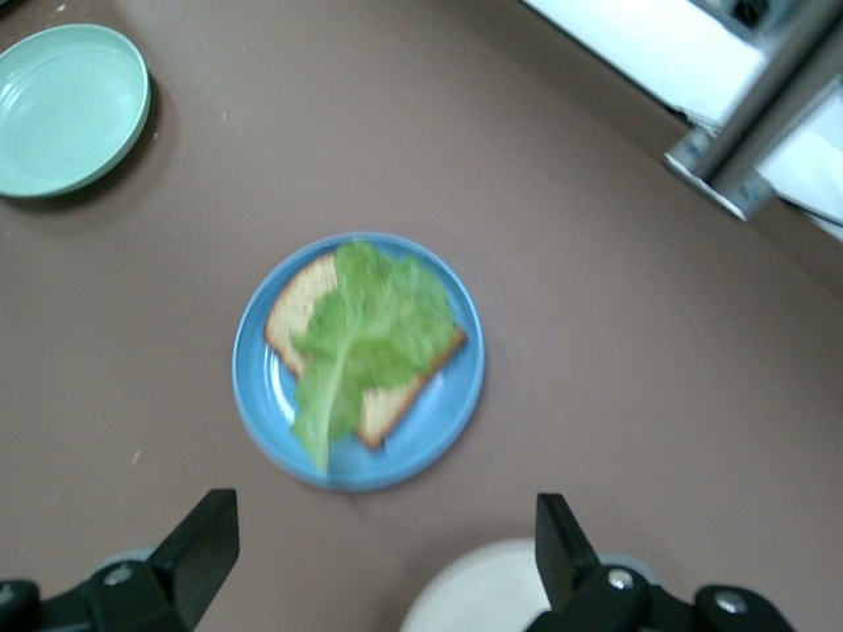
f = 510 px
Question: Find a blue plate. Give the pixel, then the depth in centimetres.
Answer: x=411, y=444, 38.7 centimeters

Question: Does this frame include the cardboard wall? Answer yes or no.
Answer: No.

